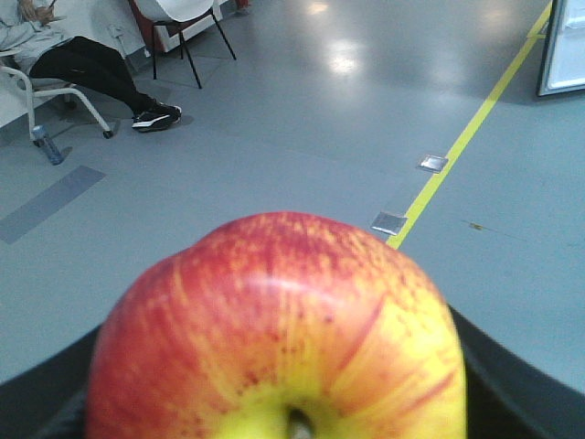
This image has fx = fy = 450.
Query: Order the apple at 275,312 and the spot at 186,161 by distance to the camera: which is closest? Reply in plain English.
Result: The apple at 275,312 is in front.
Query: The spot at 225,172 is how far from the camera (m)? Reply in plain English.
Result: 2.34 metres or so.
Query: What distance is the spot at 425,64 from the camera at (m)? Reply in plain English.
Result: Approximately 2.85 metres.
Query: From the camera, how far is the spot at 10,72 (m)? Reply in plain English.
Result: Its depth is about 2.62 metres.
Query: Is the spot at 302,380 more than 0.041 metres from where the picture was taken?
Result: Yes
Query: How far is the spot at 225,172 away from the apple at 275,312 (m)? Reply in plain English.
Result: About 2.30 metres.
